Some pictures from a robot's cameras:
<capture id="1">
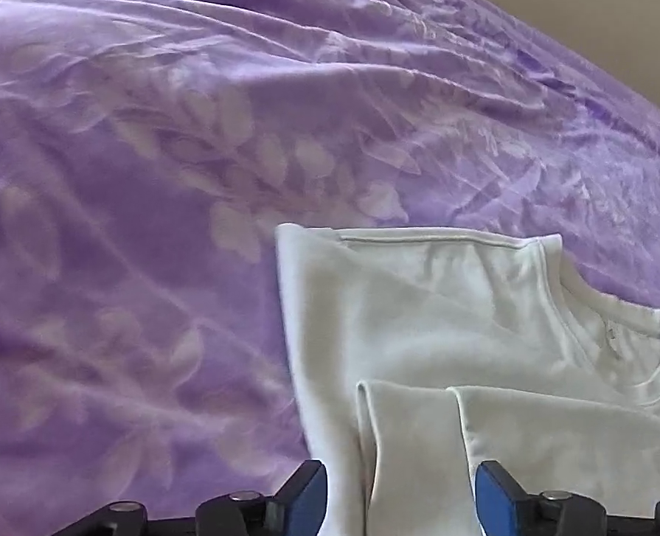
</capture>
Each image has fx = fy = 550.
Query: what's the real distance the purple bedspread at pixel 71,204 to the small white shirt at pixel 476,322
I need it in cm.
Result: roughly 23 centimeters
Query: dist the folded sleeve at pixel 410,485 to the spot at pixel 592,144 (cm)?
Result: roughly 64 centimeters
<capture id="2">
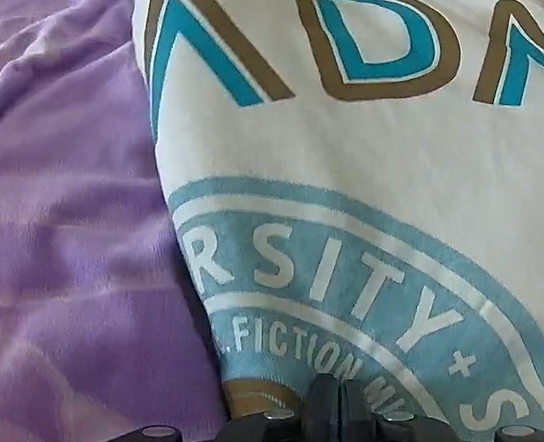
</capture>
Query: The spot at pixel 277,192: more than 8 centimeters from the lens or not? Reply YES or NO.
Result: YES
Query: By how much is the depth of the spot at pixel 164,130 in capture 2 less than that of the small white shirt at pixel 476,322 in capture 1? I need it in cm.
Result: 13 centimeters
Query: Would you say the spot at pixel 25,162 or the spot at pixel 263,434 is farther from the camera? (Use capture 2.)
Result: the spot at pixel 25,162
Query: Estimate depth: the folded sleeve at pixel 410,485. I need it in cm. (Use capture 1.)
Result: roughly 22 centimeters
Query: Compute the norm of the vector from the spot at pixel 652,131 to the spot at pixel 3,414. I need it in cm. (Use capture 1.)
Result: roughly 104 centimeters
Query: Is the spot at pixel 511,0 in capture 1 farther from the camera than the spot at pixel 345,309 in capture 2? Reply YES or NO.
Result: YES
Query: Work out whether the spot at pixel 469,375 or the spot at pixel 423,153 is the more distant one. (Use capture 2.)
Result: the spot at pixel 423,153
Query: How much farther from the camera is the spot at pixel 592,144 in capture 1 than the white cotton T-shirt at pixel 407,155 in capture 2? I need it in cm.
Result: 53 centimeters
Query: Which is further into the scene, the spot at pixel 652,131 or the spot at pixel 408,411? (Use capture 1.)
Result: the spot at pixel 652,131
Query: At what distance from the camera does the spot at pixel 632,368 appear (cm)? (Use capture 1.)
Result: roughly 38 centimeters
